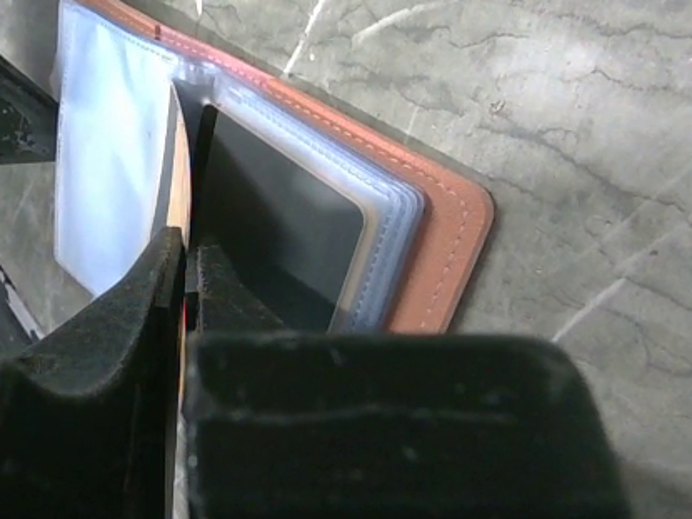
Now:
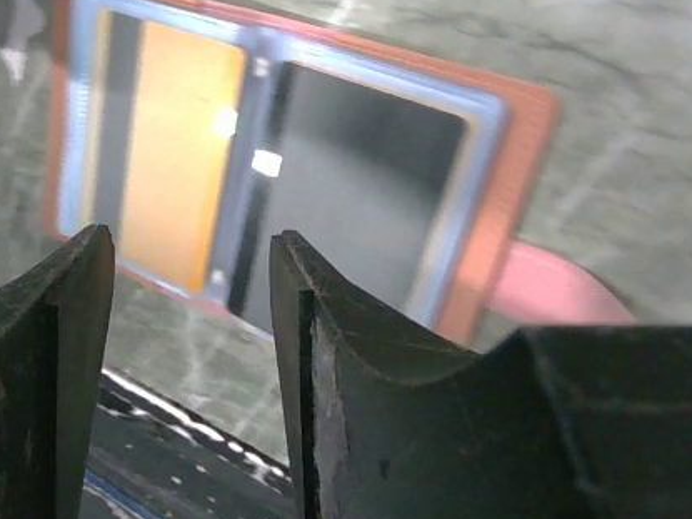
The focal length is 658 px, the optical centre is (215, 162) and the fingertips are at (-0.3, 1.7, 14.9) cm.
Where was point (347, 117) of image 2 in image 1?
[257, 184]
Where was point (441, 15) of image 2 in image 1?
[387, 76]
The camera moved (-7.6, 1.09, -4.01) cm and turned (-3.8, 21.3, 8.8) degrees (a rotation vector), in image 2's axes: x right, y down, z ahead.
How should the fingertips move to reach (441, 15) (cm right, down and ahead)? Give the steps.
Match in image 1: (387, 76)
Lens distortion: small
Without the rotation = (387, 76) rotated by (3.8, -21.3, -8.8) degrees = (121, 27)
Parallax in x = 121 − 441 = -320 px
Pixels from centre = 121 − 215 = -94 px
Depth = (focal length × move right − pixels from centre × move ahead) / parallax = (658 × (-7.6) − (-94) × (-4.01)) / (-320) = (-5000.8 − 376.94) / (-320) = -5377.74 / (-320) = 16.8 cm
Right of the camera = (x − centre x) × depth / focal length = (441 − 215) × 16.8 / 658 = 5.8 cm
Down from the camera = (y − centre y) × depth / focal length = (15 − 162) × 16.8 / 658 = -3.8 cm
Offset = (right, down, depth) − fingertips = (5.8, -3.8, 16.8) − (-0.3, 1.7, 14.9) = (6.1, -5.5, 1.9) cm
Between the fingers? no
